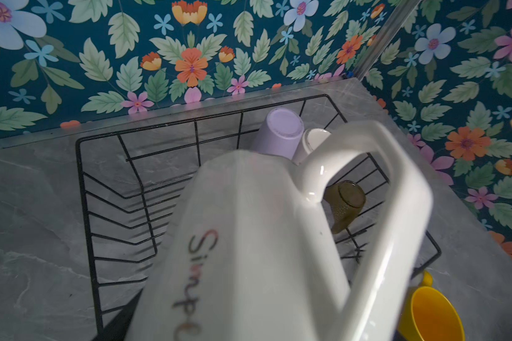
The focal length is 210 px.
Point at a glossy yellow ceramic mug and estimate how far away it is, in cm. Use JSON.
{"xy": [430, 325], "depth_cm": 32.0}
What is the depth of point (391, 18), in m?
0.609
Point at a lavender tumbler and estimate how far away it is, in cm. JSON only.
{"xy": [282, 128], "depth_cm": 30.7}
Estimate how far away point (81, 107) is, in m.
0.408
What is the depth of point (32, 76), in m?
0.334
